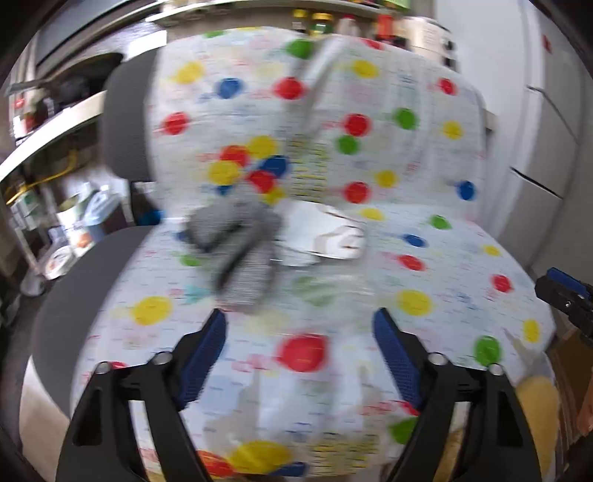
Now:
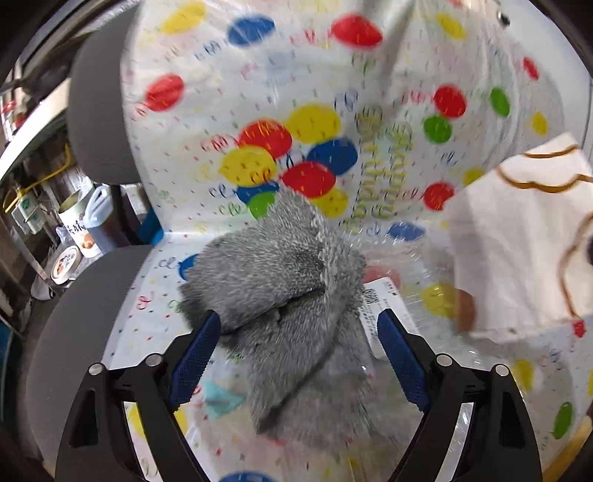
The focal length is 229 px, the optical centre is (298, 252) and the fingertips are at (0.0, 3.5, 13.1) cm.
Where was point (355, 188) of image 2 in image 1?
[290, 187]
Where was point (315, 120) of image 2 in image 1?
[264, 145]
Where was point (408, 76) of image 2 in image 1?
[325, 112]
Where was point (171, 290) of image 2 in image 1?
[169, 246]
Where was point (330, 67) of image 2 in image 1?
[273, 112]
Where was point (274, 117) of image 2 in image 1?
[240, 143]
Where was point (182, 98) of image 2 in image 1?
[185, 128]
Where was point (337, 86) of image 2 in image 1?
[277, 124]
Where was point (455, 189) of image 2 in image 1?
[367, 185]
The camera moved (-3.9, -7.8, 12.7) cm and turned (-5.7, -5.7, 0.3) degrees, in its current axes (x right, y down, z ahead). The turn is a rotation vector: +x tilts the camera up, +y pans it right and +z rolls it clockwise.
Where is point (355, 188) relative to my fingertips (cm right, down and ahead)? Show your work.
In image 1: (290, 187)
Lens distortion: too large to triangulate
Estimated depth ~ 23.6 cm
Right of the camera ~ 6.2 cm
Down from the camera ~ -6.9 cm
From the fingertips = (right, down, depth) - fingertips = (6.2, -6.9, 23.6) - (0.0, 3.5, 13.1) = (6.2, -10.4, 10.5) cm
Is that point where the fingertips would close? no
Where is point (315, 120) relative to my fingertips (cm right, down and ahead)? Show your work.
In image 1: (264, 145)
Lens distortion: too large to triangulate
Estimated depth ~ 17.8 cm
Right of the camera ~ 1.5 cm
Down from the camera ~ -11.7 cm
From the fingertips = (right, down, depth) - fingertips = (1.5, -11.7, 17.8) - (0.0, 3.5, 13.1) = (1.5, -15.2, 4.7) cm
Is that point where the fingertips would close? no
